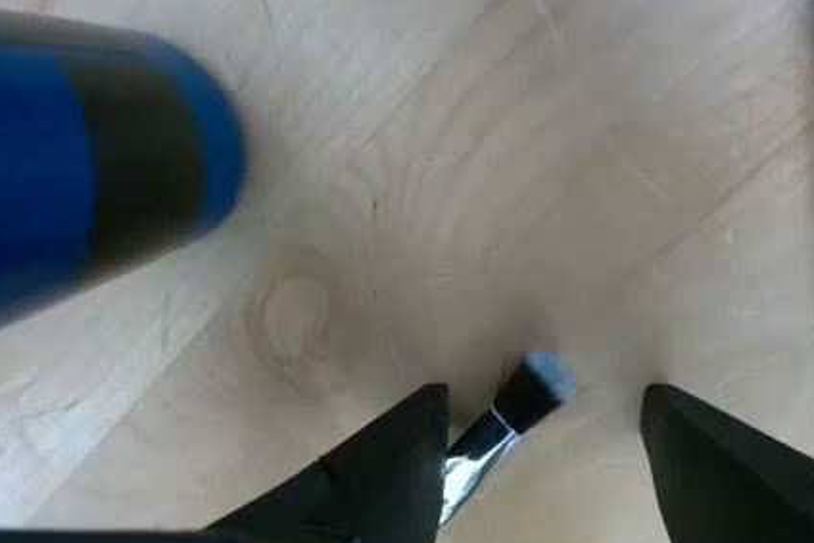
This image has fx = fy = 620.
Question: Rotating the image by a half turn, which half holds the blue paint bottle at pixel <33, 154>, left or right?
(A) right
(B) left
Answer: A

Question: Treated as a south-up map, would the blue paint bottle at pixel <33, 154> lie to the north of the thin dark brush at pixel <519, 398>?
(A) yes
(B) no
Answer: B

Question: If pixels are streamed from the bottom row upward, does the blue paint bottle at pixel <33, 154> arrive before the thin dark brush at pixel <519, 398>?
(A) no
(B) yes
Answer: A

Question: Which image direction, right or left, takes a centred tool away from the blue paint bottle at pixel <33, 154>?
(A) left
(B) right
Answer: B

